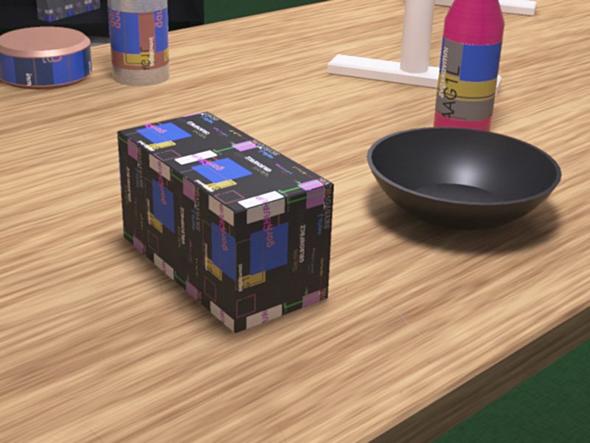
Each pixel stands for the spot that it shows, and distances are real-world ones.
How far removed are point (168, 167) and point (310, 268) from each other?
0.09 meters

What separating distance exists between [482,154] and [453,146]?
0.02 metres

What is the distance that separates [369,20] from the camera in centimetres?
105.1

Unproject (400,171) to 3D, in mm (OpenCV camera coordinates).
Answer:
(74, -35, 639)

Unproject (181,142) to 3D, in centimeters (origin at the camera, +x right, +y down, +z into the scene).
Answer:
(-6.5, -4.6, 52.5)

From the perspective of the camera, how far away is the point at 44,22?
7.206 feet

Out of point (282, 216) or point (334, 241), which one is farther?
point (334, 241)

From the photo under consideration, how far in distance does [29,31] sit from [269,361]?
1.684 feet

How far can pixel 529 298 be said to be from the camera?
52.2cm

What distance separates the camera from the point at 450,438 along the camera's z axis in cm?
173.1

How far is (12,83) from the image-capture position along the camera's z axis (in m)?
0.81

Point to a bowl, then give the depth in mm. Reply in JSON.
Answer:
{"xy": [462, 176], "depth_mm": 651}

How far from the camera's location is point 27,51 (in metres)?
0.79

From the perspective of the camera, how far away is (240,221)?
45.2 centimetres

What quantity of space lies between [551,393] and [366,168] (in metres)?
1.33

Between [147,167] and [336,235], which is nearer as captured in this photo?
[147,167]

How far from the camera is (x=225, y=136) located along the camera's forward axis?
0.54 meters

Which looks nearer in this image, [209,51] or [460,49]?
[460,49]
